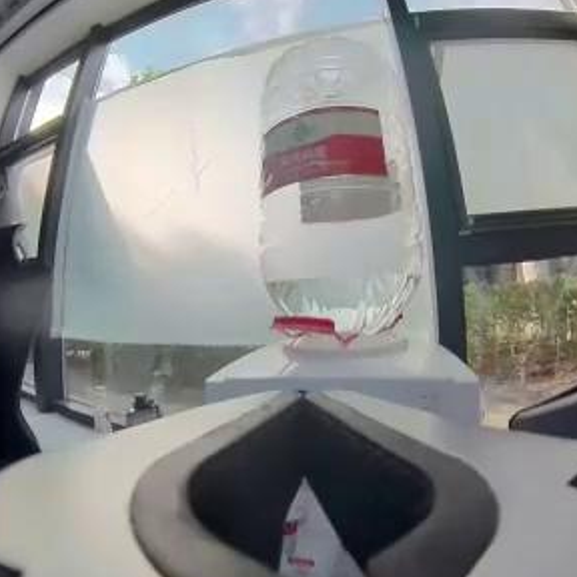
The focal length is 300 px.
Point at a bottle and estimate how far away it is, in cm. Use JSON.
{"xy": [341, 241], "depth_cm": 35.8}
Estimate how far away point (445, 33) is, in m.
0.902
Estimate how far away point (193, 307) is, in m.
1.035
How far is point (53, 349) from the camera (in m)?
1.156
